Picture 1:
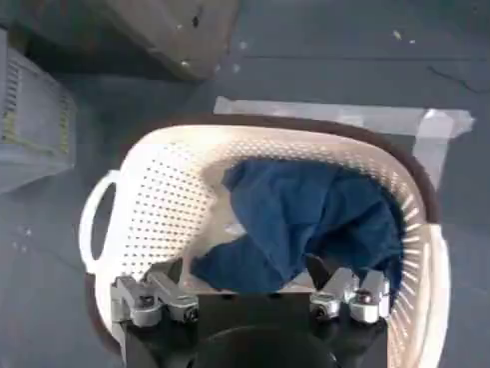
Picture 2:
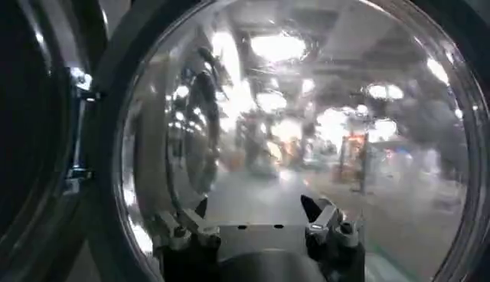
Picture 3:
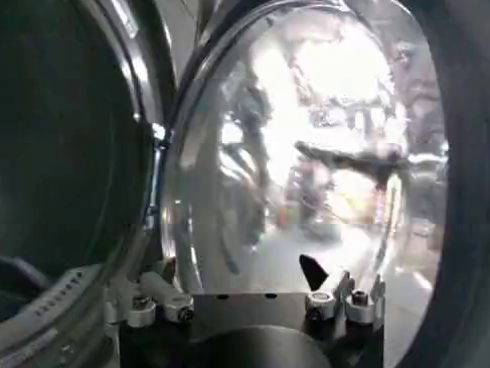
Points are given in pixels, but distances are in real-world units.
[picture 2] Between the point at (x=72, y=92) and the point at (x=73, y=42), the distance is 0.066 meters.
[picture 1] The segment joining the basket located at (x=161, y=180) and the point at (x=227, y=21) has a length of 0.338 meters.
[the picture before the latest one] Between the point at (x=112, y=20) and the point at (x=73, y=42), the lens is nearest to the point at (x=73, y=42).
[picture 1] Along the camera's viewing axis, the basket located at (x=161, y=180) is 0.461 meters out.
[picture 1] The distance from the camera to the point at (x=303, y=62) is 0.559 meters.
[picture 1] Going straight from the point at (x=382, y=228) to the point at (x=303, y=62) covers 0.329 meters.
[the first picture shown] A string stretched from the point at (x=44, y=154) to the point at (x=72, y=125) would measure 0.120 meters.
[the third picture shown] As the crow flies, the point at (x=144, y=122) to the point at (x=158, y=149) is 0.051 meters.
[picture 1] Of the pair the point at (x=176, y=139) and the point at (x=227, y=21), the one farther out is the point at (x=227, y=21).
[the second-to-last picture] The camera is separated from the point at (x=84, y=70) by 0.352 meters.
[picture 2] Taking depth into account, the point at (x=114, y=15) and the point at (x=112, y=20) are 0.013 meters apart.
